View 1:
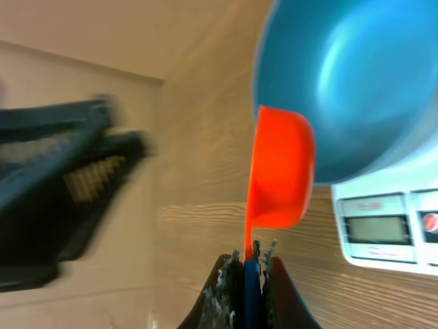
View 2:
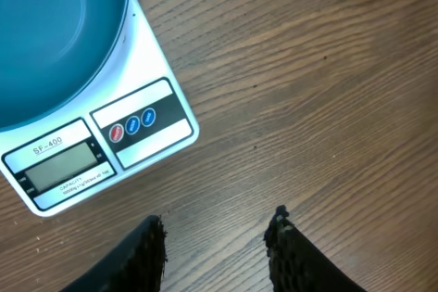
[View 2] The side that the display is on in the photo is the left.
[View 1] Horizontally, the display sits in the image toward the right.
